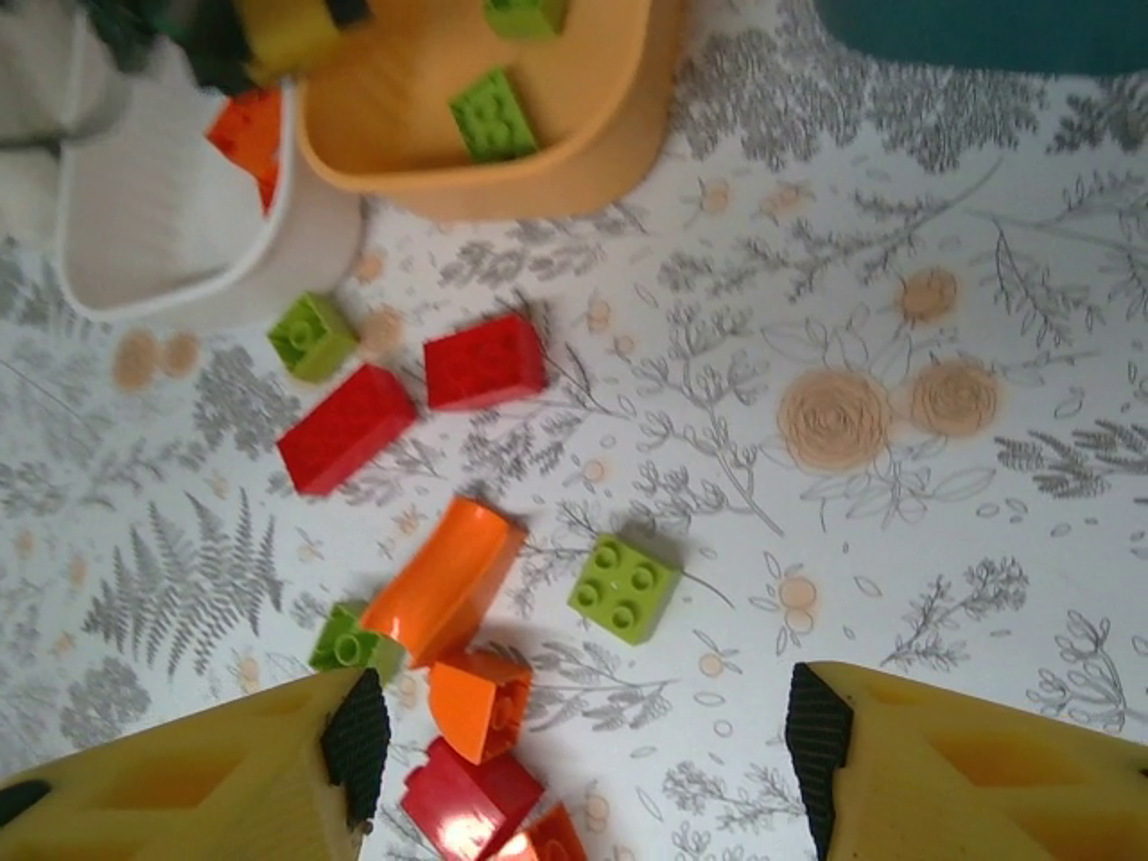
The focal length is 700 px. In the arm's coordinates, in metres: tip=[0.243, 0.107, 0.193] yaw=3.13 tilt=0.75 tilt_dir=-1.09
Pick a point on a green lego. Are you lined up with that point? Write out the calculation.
Green lego: at (623, 587)
Going straight down, the gripper lands at: (785, 616)
Offset right in the picture ≈ -0.055 m
Offset up in the picture ≈ 0.012 m
Picture right, in the arm's axes = (cos(yaw), sin(yaw)) = (cos(3.13), sin(3.13)) = (-1.000, 0.012)
Picture up, in the arm's axes = (-sin(yaw), cos(yaw)) = (-0.012, -1.000)
Move = offset right · picture right + offset up · picture up = -0.055 · (-1.000, 0.012) + 0.012 · (-0.012, -1.000) = (0.055, -0.013) m
New position = tip + move = (0.243, 0.107) + (0.055, -0.013) = (0.298, 0.094) m
Length of the move = √(0.055² + (-0.013)²) = 0.057 m
Lined up (within 0.02 m)? 0.057 ≥ 0.02, so no
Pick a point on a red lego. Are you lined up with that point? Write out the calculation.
Red lego: at (368, 411)
Going straight down, the gripper lands at: (785, 616)
Offset right in the picture ≈ -0.176 m
Offset up in the picture ≈ 0.093 m
Picture right, in the arm's axes = (cos(yaw), sin(yaw)) = (cos(3.13), sin(3.13)) = (-1.000, 0.012)
Picture up, in the arm's axes = (-sin(yaw), cos(yaw)) = (-0.012, -1.000)
Move = offset right · picture right + offset up · picture up = -0.176 · (-1.000, 0.012) + 0.093 · (-0.012, -1.000) = (0.175, -0.095) m
New position = tip + move = (0.243, 0.107) + (0.175, -0.095) = (0.418, 0.012) m
Length of the move = √(0.175² + (-0.095)²) = 0.199 m
Lined up (within 0.02 m)? 0.199 ≥ 0.02, so no
